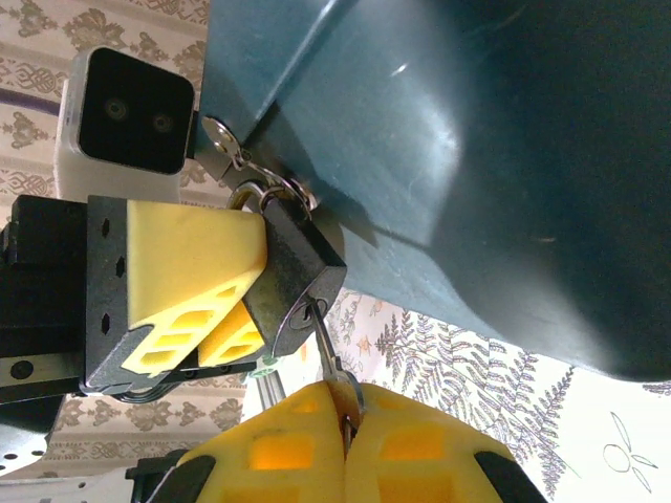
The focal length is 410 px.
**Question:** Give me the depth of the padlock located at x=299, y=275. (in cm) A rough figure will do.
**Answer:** 10 cm, roughly.

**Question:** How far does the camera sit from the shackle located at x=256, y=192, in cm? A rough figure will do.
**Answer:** It's about 11 cm away.

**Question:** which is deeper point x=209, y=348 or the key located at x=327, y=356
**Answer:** Farther: point x=209, y=348

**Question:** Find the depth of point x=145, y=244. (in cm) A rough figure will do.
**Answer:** It's 10 cm away.

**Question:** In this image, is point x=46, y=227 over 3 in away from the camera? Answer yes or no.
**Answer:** yes

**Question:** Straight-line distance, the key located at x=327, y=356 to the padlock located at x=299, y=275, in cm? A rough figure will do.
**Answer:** Just about 2 cm.

